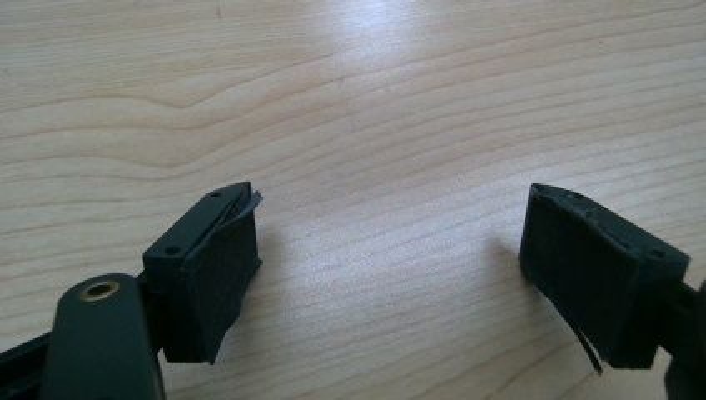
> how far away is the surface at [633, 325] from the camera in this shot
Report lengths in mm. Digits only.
62
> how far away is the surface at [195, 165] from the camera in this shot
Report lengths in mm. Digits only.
118
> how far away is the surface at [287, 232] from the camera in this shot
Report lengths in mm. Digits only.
107
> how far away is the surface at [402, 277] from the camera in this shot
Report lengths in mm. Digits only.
101
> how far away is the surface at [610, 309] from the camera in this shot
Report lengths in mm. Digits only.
64
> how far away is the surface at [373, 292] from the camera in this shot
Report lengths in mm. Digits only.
99
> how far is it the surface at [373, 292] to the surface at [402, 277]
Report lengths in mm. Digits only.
9
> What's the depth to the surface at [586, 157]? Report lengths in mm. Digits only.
118
